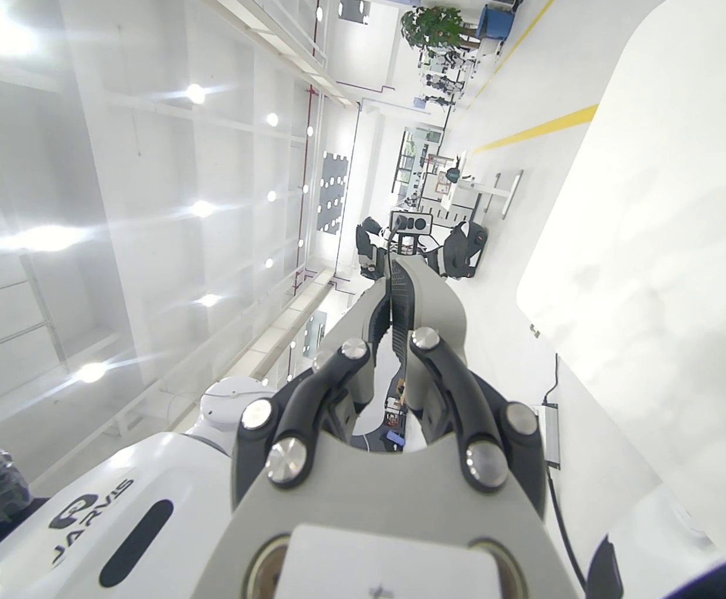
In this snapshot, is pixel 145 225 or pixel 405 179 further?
pixel 405 179

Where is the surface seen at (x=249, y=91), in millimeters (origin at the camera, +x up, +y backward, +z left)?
(4294, -5256, 2303)

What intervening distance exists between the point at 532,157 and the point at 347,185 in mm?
6568

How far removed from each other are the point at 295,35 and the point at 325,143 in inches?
100.84

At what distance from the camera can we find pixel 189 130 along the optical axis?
443.2cm

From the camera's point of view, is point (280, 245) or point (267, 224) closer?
point (267, 224)

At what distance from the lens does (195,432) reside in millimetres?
496

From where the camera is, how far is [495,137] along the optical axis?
3.219 metres

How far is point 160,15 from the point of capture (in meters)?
3.640

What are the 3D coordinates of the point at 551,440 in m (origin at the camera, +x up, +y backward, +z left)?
(-0.697, -1.289, -0.948)

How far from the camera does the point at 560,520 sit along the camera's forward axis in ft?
3.937

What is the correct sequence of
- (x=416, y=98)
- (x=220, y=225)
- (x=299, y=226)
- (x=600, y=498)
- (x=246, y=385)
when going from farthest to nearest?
1. (x=299, y=226)
2. (x=416, y=98)
3. (x=220, y=225)
4. (x=600, y=498)
5. (x=246, y=385)

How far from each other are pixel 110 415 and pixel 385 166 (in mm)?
7875

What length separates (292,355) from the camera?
840.7 cm

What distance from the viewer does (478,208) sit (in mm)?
3377

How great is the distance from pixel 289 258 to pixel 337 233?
167.8 centimetres

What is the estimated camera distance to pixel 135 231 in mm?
4150

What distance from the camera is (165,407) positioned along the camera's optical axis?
5606 millimetres

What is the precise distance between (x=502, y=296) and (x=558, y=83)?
1.874 m

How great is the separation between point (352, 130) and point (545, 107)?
6.565 meters

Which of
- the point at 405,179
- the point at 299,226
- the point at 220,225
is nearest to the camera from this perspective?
the point at 220,225

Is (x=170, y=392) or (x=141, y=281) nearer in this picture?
(x=141, y=281)

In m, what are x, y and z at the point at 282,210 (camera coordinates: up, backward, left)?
(2.438, -7.131, 2.136)
